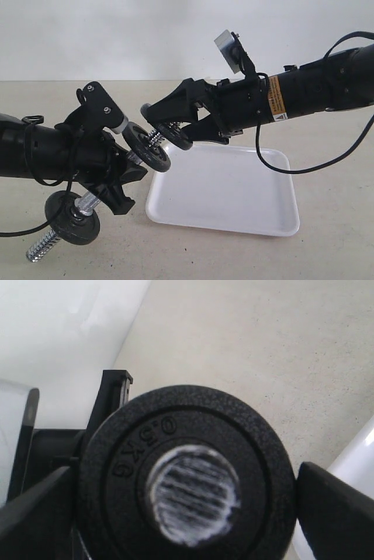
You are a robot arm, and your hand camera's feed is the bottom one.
Operator: How far away from the viewer does the surface at (54, 364) sit? Use millimetres.
Robot: About 687 mm
Operator: Give the depth of the black plate located at (131, 473) relative to the camera. Use millimetres.
Robot: About 111 mm
Operator: For this image, determine the depth of the surface at (234, 416). Use millimetres.
Robot: About 119 mm
Operator: Camera distance of the surface at (15, 508)? Use millimetres.
Robot: About 86 mm
Operator: If you measured straight from the black plate located at (131, 473) to the surface at (15, 508) with a ruler, what would you get? Use millimetres.
Robot: About 39 mm
Operator: Which lies at a shorter distance from the camera: the surface at (148, 334) or the surface at (132, 425)?
Robot: The surface at (132, 425)
Operator: Compared with the surface at (309, 506), is the surface at (184, 290) farther from the camera?
Robot: Yes
